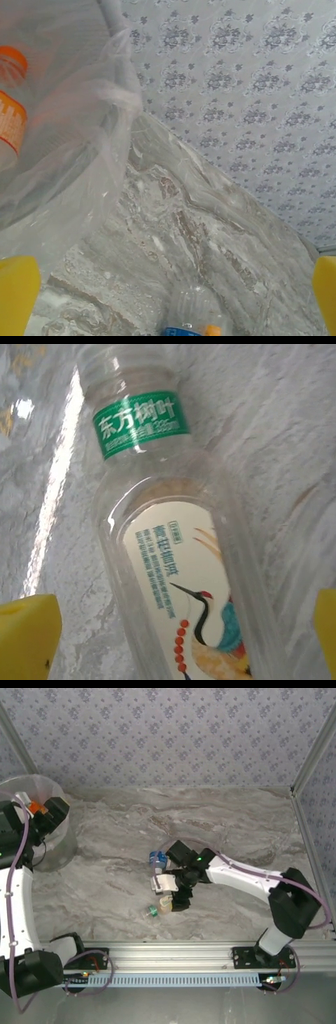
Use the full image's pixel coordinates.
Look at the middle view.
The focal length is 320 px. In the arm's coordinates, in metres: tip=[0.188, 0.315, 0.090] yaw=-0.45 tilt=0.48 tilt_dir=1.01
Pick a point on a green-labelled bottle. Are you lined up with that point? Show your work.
Green-labelled bottle: at (167, 535)
Spot straight below the gripper: (184, 590)
Gap right in the image ~ -0.005 m
Gap up in the image ~ 0.019 m
Image right, in the arm's axes = (cos(yaw), sin(yaw)) = (cos(-0.45), sin(-0.45)) = (0.900, -0.435)
Image up, in the arm's axes = (-sin(yaw), cos(yaw)) = (0.435, 0.900)
Move = gap right * image right + gap up * image up = -0.005 * (0.900, -0.435) + 0.019 * (0.435, 0.900) = (0.004, 0.019) m
Goal = tip + move = (0.188, 0.315) + (0.004, 0.019) = (0.192, 0.334) m
Distance to move = sqrt(0.004**2 + 0.019**2) = 0.019 m
Lined up (within 0.02 m)? 0.019 < 0.02, so yes
